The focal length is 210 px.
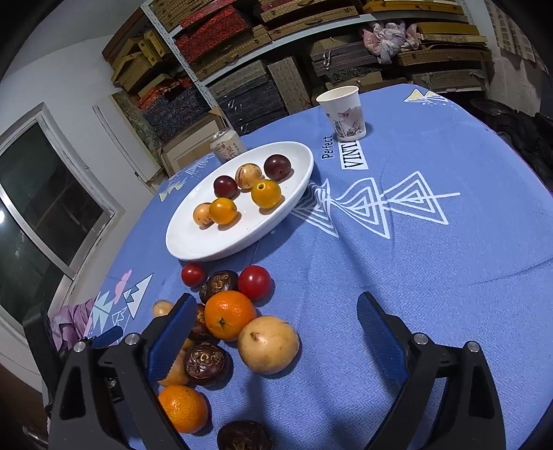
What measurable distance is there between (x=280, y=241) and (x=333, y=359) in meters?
0.140

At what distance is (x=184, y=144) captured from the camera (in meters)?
1.338

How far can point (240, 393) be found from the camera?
141 millimetres

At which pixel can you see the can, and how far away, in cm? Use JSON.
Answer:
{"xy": [226, 145], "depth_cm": 39.3}

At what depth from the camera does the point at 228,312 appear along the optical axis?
15.8cm

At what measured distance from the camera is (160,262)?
0.341 metres

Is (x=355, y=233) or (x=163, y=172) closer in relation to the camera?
(x=355, y=233)

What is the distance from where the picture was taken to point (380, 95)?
391mm

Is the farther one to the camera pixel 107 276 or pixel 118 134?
pixel 118 134

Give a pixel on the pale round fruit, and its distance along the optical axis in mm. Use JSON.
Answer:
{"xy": [269, 345], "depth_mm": 131}

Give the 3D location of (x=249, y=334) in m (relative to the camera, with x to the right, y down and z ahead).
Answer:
(-0.020, 0.069, 0.139)

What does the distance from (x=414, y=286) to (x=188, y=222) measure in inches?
13.40

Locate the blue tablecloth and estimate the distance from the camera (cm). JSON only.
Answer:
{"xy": [432, 277], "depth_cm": 13.0}

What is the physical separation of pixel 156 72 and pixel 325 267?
192.2cm

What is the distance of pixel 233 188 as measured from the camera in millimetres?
330

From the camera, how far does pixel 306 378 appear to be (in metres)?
0.131

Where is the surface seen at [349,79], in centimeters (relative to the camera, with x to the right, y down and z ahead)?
(41.2, -90.4, 93.5)

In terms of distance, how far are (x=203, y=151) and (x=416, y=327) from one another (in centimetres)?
152.1

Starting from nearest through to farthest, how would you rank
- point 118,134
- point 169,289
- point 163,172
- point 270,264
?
point 270,264, point 169,289, point 118,134, point 163,172

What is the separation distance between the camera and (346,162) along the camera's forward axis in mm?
276

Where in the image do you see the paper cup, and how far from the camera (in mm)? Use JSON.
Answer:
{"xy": [344, 113], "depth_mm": 278}
